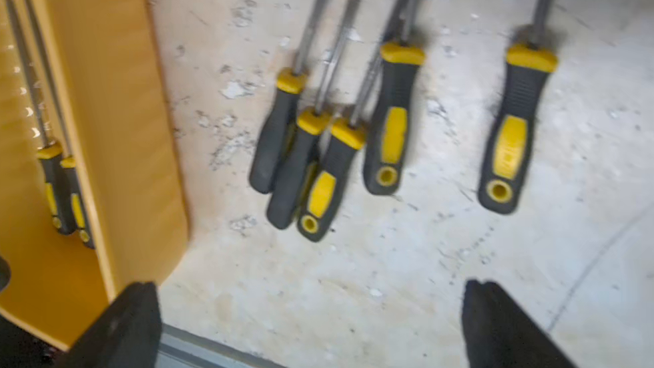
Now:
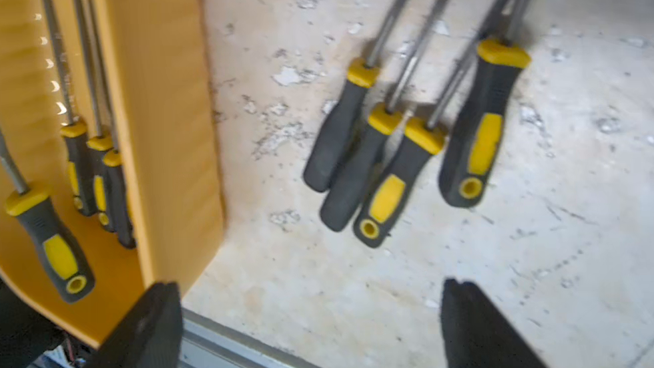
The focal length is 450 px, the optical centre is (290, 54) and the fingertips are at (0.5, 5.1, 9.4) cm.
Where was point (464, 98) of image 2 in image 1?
[377, 96]
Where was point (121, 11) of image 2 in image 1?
[68, 34]
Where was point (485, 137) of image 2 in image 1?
[393, 129]
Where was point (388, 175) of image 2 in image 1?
[320, 172]
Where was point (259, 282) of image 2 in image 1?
[226, 289]
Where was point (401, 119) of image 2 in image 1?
[329, 120]
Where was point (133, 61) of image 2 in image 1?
[81, 79]
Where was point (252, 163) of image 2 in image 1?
[210, 174]
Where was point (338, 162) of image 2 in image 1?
[277, 164]
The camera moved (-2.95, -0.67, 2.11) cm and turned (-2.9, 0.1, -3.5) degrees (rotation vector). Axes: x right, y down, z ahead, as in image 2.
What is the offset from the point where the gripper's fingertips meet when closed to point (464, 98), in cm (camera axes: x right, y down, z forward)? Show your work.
Match in image 1: (377, 96)
Lens distortion: small
Corrected for the turn = (377, 96) rotated by (2.9, -0.1, 3.5) degrees = (374, 78)
Parallax in x = 374 − 464 = -90 px
Pixels from centre = 374 − 290 = 84 px
Depth = (focal length × move right − pixels from centre × move ahead) ÷ parallax = (450 × (-2.95) − 84 × 2.11) ÷ (-90) = (-1327.5 − 177.24) ÷ (-90) = -1504.74 ÷ (-90) = 16.7 cm
Right of the camera = (x − centre x) × depth ÷ focal length = (464 − 290) × 16.7 ÷ 450 = 6.5 cm
Down from the camera = (y − centre y) × depth ÷ focal length = (98 − 54) × 16.7 ÷ 450 = 1.6 cm
Offset = (right, down, depth) − fingertips = (6.5, 1.6, 16.7) − (0.5, 5.1, 9.4) = (6.0, -3.5, 7.3) cm
Would closing now pinch that exact spot? no
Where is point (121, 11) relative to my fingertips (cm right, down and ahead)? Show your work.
Match in image 1: (68, 34)
Lens distortion: small
Corrected for the turn = (68, 34) rotated by (2.9, -0.1, 3.5) degrees = (68, -3)
Parallax in x = 68 − 121 = -53 px
Pixels from centre = 68 − 290 = -222 px
Depth = (focal length × move right − pixels from centre × move ahead) ÷ parallax = (450 × (-2.95) − (-222) × 2.11) ÷ (-53) = (-1327.5 − (-468.42)) ÷ (-53) = -859.08 ÷ (-53) = 16.2 cm
Right of the camera = (x − centre x) × depth ÷ focal length = (121 − 290) × 16.2 ÷ 450 = -6.1 cm
Down from the camera = (y − centre y) × depth ÷ focal length = (11 − 54) × 16.2 ÷ 450 = -1.5 cm
Offset = (right, down, depth) − fingertips = (-6.1, -1.5, 16.2) − (0.5, 5.1, 9.4) = (-6.6, -6.6, 6.8) cm
Would closing now pinch that exact spot? no
